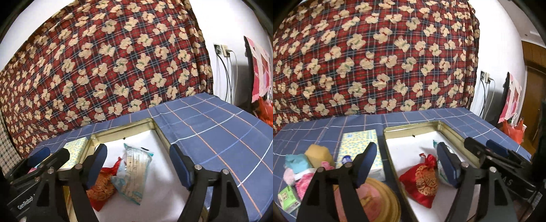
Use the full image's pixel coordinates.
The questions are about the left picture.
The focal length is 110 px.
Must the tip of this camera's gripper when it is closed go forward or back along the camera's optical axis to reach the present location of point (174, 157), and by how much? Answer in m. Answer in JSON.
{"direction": "back", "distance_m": 0.036}

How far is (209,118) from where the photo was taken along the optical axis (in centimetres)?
29.3

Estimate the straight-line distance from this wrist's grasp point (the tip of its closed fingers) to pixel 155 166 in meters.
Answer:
0.099

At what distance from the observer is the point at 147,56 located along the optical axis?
1.390ft

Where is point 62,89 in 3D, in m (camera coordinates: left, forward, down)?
(0.363, 0.400, -0.139)

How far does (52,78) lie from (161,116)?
0.553 metres

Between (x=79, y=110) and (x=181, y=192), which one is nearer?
(x=181, y=192)

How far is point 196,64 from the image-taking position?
456 mm

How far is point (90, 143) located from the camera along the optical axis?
0.884 ft

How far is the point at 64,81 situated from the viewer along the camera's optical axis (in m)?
0.388

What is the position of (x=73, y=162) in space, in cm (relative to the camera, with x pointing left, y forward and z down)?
(15.0, 19.6, 10.4)

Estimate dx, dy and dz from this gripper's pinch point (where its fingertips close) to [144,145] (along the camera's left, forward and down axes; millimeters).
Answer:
(-16, 137, 36)

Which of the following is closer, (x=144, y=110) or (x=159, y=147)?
(x=159, y=147)

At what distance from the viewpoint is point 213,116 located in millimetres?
296

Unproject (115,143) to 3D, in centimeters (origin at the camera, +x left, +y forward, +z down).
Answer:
(6.5, 29.9, 7.8)

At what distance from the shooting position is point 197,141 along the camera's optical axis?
23.1 cm

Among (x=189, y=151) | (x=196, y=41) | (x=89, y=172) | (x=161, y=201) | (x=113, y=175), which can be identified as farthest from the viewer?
(x=196, y=41)

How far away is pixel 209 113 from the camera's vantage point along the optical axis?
31.6cm

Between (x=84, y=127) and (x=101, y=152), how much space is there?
0.471m

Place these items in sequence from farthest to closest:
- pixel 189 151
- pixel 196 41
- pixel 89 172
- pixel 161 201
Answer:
1. pixel 196 41
2. pixel 189 151
3. pixel 161 201
4. pixel 89 172

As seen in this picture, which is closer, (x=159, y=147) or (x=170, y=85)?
(x=159, y=147)

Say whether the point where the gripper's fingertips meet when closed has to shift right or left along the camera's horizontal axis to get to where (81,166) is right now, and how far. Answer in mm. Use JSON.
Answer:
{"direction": "left", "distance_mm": 48}

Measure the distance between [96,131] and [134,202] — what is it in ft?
1.180

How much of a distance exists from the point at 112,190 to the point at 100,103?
0.408 m

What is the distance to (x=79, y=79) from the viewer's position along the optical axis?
405mm

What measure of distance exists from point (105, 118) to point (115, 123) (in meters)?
0.098

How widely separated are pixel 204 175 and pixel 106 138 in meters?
0.287
